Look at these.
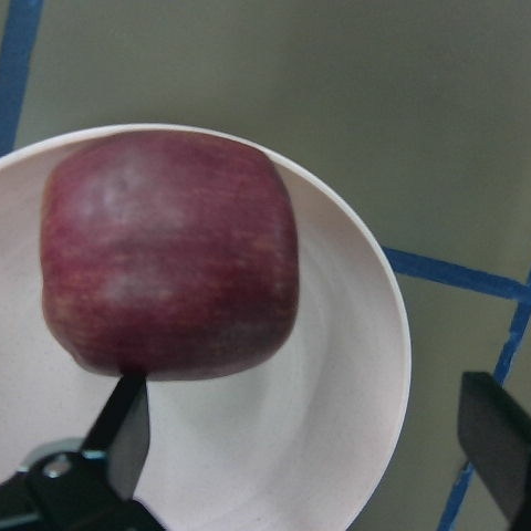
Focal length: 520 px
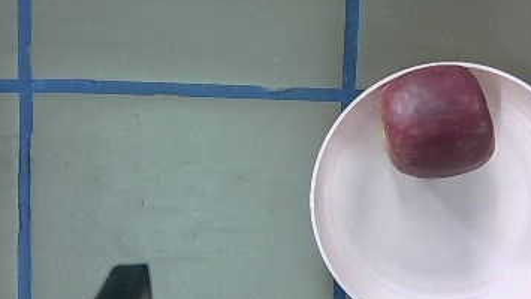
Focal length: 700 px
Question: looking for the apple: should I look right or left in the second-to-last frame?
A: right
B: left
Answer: B

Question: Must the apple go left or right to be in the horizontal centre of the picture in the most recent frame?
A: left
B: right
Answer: A

